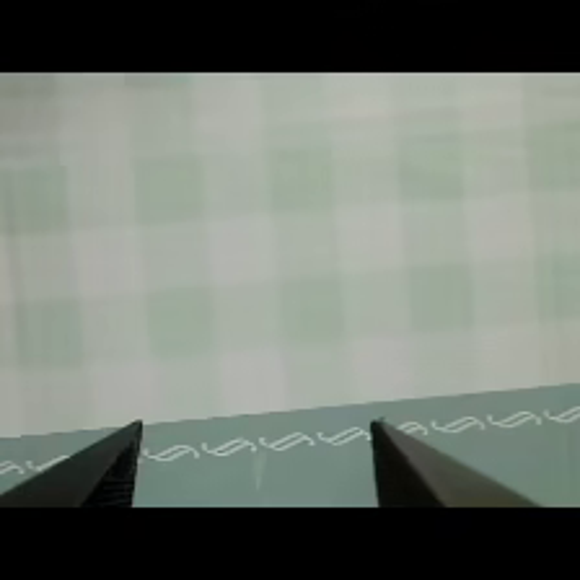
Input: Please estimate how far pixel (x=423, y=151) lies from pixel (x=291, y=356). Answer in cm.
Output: 15.3 centimetres
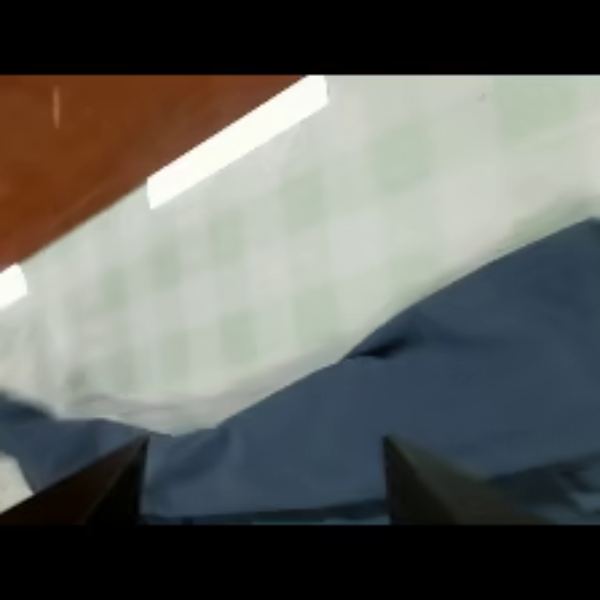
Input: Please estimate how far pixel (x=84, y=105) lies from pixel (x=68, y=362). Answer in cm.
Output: 29.3 centimetres
